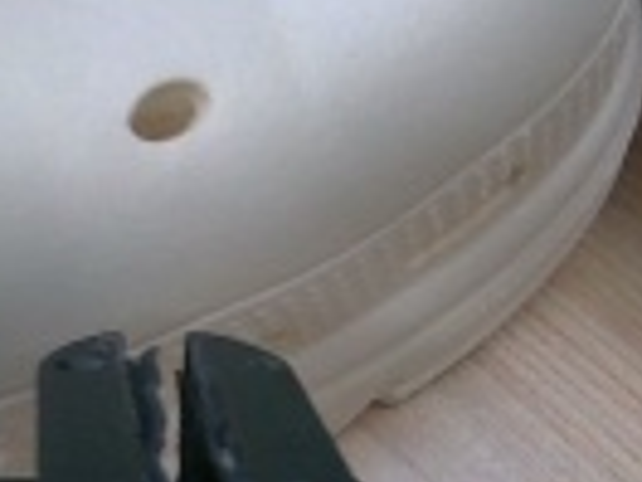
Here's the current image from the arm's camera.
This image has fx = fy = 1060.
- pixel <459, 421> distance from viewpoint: 16 cm
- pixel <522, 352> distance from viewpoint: 17 cm
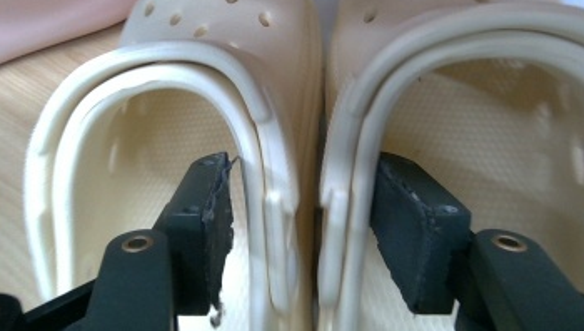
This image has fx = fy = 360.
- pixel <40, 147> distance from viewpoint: 10 cm
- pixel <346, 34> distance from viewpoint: 14 cm
